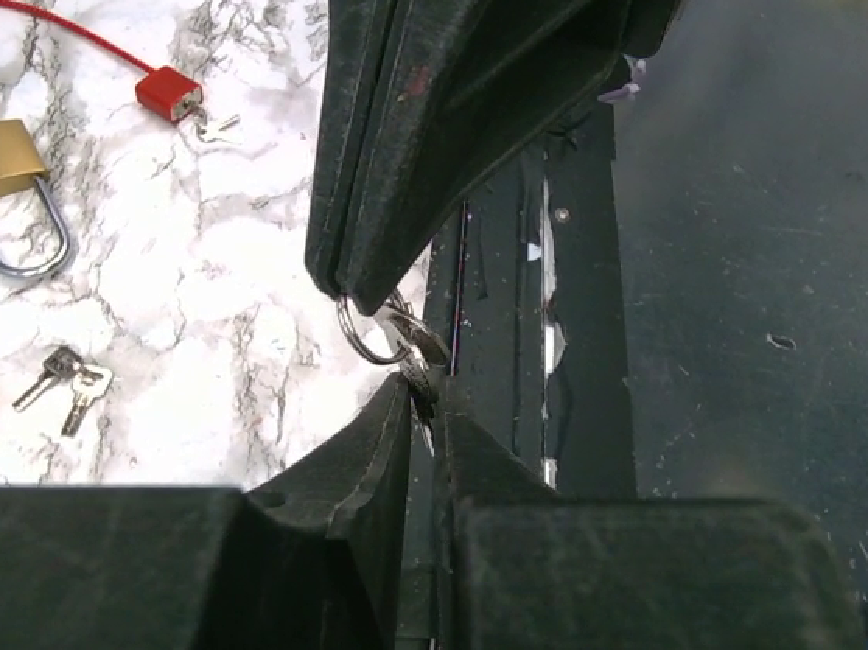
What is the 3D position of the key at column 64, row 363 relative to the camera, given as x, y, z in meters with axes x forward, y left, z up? 0.344, 0.220, -0.027
